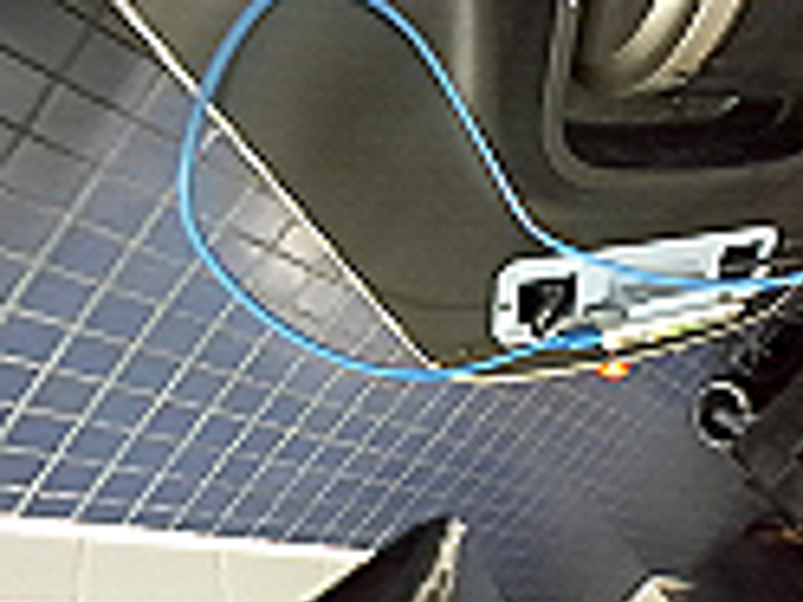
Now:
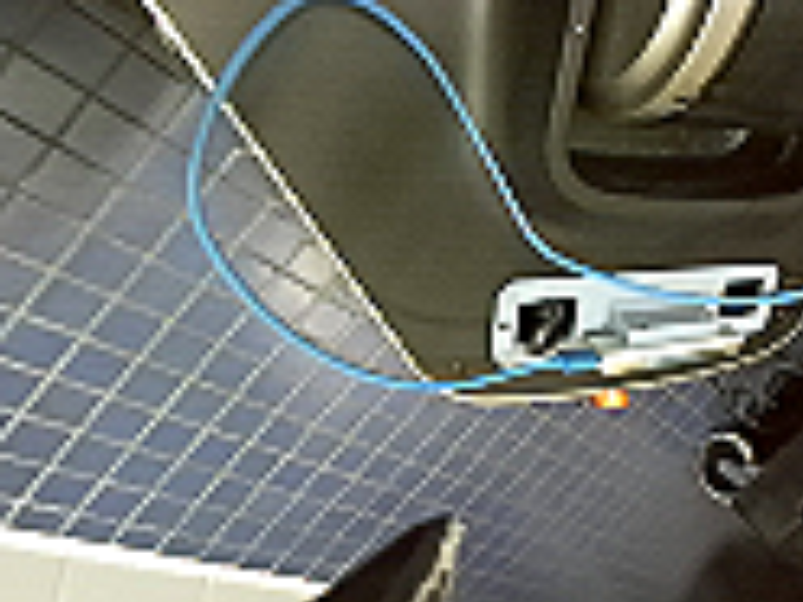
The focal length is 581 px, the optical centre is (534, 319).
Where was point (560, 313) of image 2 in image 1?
[559, 293]
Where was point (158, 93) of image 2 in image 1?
[128, 73]
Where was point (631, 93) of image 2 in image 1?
[629, 68]
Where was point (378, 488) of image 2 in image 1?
[385, 455]
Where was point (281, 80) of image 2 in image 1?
[262, 73]
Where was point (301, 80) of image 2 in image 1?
[282, 71]
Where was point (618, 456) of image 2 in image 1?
[618, 411]
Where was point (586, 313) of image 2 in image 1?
[586, 288]
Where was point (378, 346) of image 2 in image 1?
[373, 321]
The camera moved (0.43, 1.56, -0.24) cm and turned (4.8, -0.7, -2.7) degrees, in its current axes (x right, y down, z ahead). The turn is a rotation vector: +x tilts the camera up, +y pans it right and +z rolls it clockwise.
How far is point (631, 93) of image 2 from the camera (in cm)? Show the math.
Match in image 1: (629, 68)
Lens distortion: small
Corrected for the turn = (629, 68) rotated by (-4.8, 0.7, 2.7) degrees = (643, 128)
Parallax in y = 128 - 93 = 35 px
Pixels from centre = 128 - 319 = -191 px
Depth = (focal length * move down - pixels from centre * move ahead) / parallax = (581 * 1.56 - (-191) * (-0.24)) / 35 = (906.36 - 45.84) / 35 = 860.52 / 35 = 24.6 cm
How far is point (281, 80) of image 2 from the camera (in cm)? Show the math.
Match in image 1: (262, 73)
Lens distortion: small
Corrected for the turn = (262, 73) rotated by (-4.8, 0.7, 2.7) degrees = (289, 118)
Parallax in y = 118 - 80 = 38 px
Pixels from centre = 118 - 319 = -201 px
Depth = (focal length * move down - pixels from centre * move ahead) / parallax = (581 * 1.56 - (-201) * (-0.24)) / 38 = (906.36 - 48.24) / 38 = 858.12 / 38 = 22.6 cm
